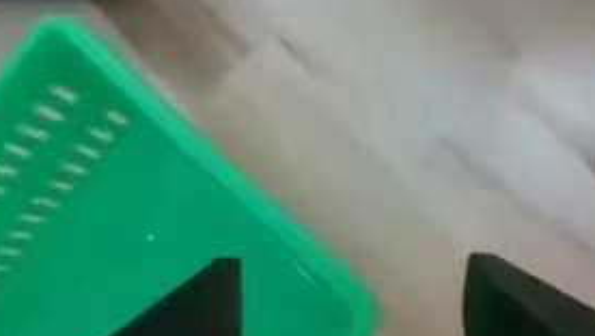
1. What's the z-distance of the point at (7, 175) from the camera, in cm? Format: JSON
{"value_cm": 19.8}
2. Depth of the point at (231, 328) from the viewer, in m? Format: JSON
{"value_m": 0.091}
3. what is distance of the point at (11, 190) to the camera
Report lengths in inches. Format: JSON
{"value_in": 8.0}
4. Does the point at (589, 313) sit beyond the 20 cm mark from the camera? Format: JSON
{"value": false}
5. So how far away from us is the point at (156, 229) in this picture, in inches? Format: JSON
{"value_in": 8.9}
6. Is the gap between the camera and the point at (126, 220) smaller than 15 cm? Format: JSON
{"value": false}
